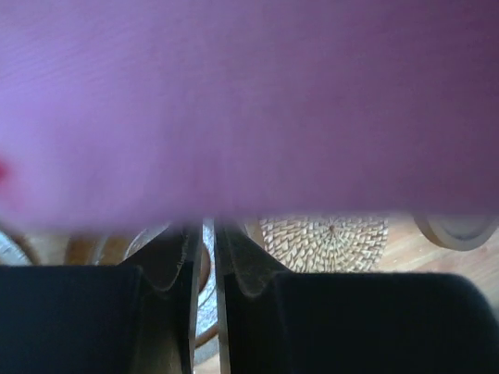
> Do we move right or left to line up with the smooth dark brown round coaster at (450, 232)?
right
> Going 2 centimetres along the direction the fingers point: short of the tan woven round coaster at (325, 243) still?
yes
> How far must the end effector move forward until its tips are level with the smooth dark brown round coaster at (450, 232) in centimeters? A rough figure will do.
6 centimetres
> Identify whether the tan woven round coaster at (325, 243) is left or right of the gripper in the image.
right
